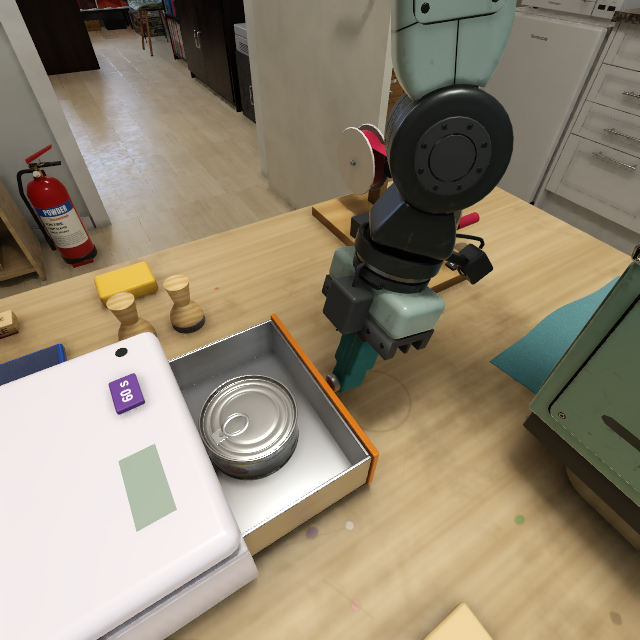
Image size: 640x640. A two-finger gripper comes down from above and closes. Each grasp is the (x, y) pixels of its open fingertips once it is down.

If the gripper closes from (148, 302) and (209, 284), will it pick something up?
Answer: Yes

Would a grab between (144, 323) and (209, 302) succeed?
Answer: No

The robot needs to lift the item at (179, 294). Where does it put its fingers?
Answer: [[160, 307], [203, 294]]

